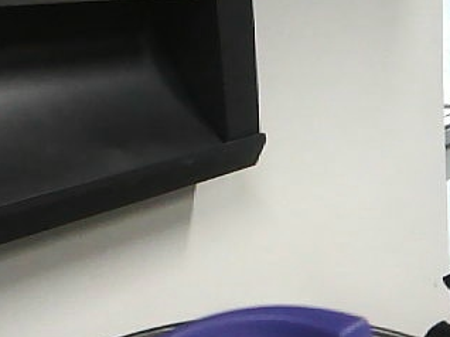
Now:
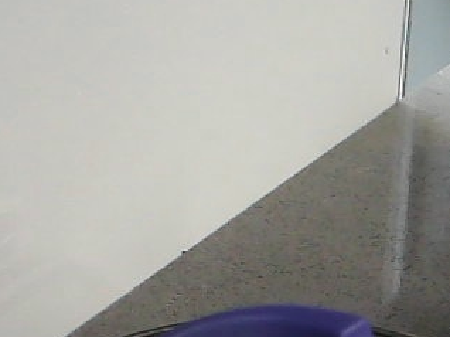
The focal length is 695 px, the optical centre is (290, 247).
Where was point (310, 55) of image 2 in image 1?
[368, 302]
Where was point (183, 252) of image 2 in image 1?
out of view
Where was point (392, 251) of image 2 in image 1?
out of view
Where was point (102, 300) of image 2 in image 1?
out of view
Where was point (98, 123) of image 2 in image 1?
out of view
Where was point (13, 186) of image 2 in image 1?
out of view
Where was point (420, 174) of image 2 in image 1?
out of view
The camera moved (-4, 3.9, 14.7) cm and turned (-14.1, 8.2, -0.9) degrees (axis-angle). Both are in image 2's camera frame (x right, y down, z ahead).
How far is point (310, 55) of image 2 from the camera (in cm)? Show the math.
In image 1: (368, 302)
Lens distortion: small
With the camera's turn undone = (368, 302) rotated by (14.1, -8.2, 0.9) degrees = (268, 130)
Parallax in y = 130 − 55 = 75 px
Pixels from centre = 130 − 247 = -117 px
Depth = (focal length × move down − pixels from centre × move ahead) / parallax = (695 × 3.9 − (-117) × 14.7) / 75 = (2710.5 − (-1719.9)) / 75 = 4430.4 / 75 = 59.1 cm
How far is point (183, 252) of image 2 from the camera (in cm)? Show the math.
In image 1: out of view, so can't triangulate
Depth ≈ 53.2 cm
